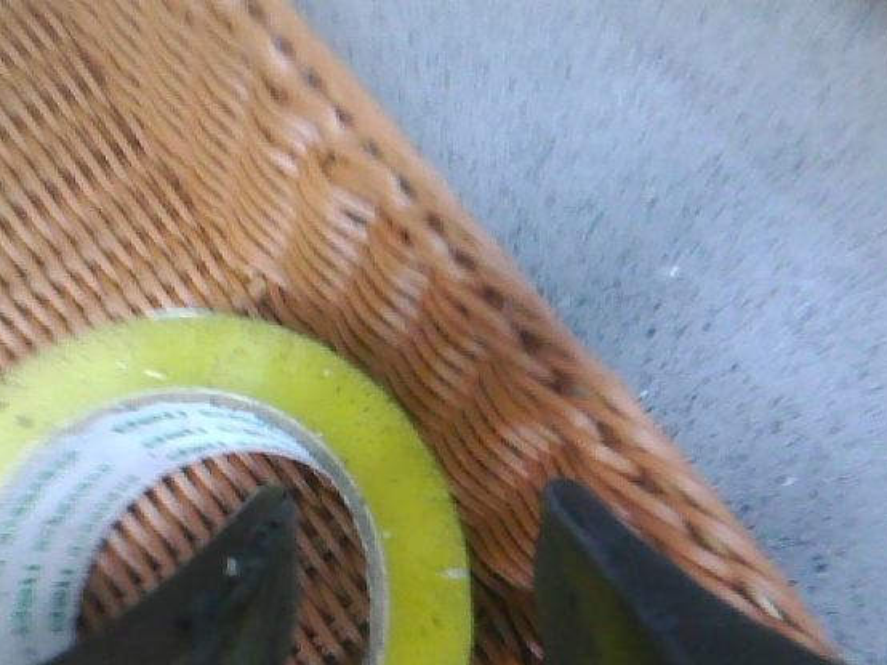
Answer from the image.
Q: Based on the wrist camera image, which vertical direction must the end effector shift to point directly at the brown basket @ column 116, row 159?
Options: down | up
up
